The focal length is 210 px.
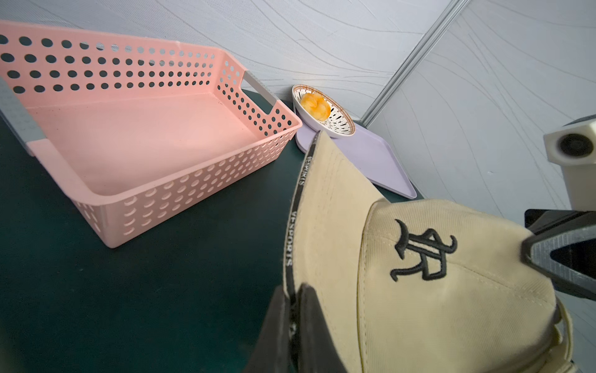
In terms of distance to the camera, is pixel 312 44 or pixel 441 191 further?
pixel 441 191

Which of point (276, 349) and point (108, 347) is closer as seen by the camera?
point (276, 349)

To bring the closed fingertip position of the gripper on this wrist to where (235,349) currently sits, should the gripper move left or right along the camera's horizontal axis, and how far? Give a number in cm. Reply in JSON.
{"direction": "left", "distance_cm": 5.4}

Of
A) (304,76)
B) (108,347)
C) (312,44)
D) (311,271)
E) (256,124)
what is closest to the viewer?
(311,271)

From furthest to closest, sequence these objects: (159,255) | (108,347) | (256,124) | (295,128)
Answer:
(256,124) > (295,128) > (159,255) > (108,347)

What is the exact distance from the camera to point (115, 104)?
0.281m

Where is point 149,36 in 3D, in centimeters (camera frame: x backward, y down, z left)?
(-37.6, -24.6, 26.4)

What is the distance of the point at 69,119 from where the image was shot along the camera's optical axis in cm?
23.8

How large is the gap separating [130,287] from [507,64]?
848mm

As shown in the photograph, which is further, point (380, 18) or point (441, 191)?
point (441, 191)

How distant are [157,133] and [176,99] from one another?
0.300 feet

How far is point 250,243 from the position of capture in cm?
25.7

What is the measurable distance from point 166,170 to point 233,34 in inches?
12.76

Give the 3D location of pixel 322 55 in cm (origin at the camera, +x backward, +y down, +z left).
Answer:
(-55.3, -31.2, -7.3)

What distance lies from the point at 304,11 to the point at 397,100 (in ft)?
1.497

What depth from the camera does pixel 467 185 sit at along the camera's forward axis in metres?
0.583

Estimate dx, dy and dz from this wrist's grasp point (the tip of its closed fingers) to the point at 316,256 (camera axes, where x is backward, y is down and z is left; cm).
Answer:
(-3.0, -0.8, -1.3)

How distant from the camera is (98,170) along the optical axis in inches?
8.65

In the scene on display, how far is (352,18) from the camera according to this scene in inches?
20.26

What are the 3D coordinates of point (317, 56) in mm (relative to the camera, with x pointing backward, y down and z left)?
(-548, -308, -58)

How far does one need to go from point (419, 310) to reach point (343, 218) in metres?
0.100

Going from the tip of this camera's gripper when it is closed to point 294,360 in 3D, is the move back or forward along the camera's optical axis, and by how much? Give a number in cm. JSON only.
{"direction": "back", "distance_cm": 3.0}

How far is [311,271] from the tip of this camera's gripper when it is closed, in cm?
1.9

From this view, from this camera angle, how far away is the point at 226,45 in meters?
0.440

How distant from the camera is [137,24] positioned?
0.358 meters

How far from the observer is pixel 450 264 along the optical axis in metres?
0.179

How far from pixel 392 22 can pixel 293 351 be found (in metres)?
0.728
